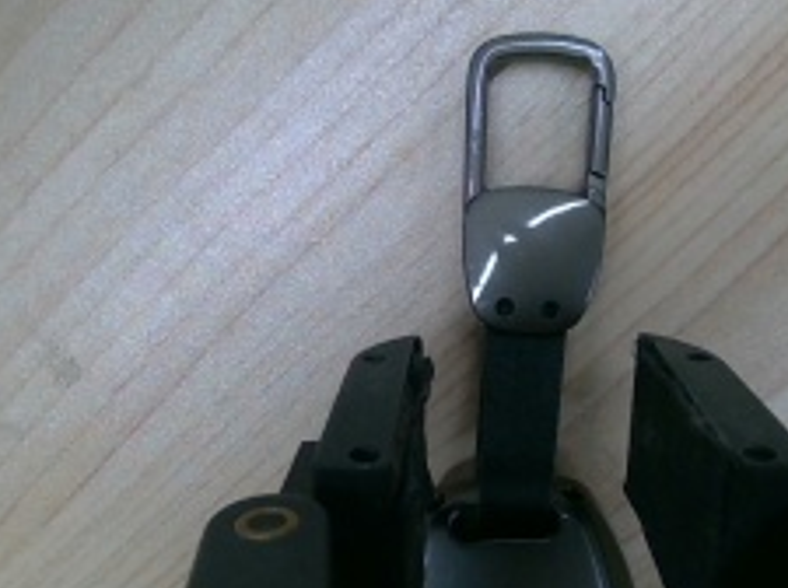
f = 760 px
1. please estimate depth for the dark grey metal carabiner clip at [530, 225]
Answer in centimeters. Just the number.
11.1
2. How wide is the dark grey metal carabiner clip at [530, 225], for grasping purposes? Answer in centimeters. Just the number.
2.1
